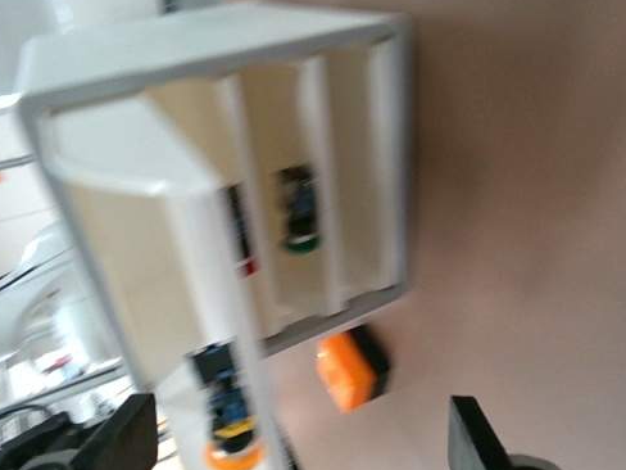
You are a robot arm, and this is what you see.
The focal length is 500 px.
I'm trying to figure out if pixel 373,457 or pixel 526,443 is closer to the camera. Which? Answer in a sentence.
Answer:
Checking pixel 373,457 against pixel 526,443, the one with less depth is pixel 526,443.
What is the depth value of pixel 406,89? Answer in a sentence.
Answer:
Measured from the camera, pixel 406,89 is 42.4 cm away.
Give the depth of pixel 322,122 relative to the camera. Answer in a sentence.
Answer:
From the lens, pixel 322,122 is about 40.2 cm away.
At what distance from the camera does pixel 39,156 appear? Answer in a sentence.
Answer:
The z-distance from the camera to pixel 39,156 is 31.9 cm.
Give me the depth of pixel 91,203. Answer in a sentence.
Answer:
The camera sees pixel 91,203 at a depth of 35.9 cm.
Distance from camera to pixel 361,138: does it exceed 25 cm?
Answer:
yep
